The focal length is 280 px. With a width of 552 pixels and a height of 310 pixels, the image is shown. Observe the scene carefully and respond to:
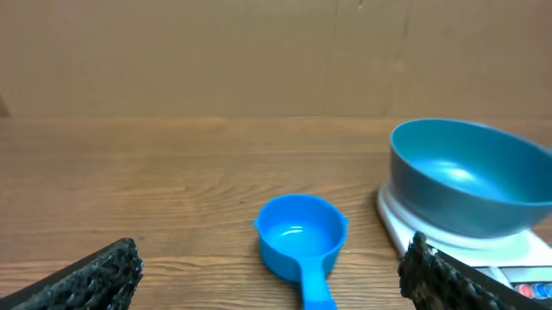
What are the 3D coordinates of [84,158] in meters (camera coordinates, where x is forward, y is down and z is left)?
(0.452, 0.004, 0.313)

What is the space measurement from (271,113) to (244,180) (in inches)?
9.79

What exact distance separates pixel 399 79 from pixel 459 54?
5.08 inches

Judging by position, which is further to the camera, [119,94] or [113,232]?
[119,94]

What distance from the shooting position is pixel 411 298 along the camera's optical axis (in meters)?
0.09

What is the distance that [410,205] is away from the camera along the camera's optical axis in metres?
0.30

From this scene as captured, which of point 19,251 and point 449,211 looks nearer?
point 449,211

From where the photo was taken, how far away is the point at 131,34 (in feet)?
1.72

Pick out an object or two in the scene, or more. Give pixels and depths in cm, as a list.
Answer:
- bright blue bowl (474, 176): 35.5 cm
- small blue scoop (299, 239): 30.7 cm

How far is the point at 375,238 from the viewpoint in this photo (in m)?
0.32

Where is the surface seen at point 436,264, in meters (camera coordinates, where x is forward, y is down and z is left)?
(0.080, 0.032, -0.046)

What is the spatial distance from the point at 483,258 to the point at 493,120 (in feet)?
1.61

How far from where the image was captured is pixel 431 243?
28.7cm

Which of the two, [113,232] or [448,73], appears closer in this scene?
[113,232]

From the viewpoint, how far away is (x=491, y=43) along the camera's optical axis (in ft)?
1.89

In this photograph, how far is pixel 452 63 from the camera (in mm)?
591

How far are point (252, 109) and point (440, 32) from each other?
0.41 meters

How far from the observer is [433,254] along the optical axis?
0.08 meters
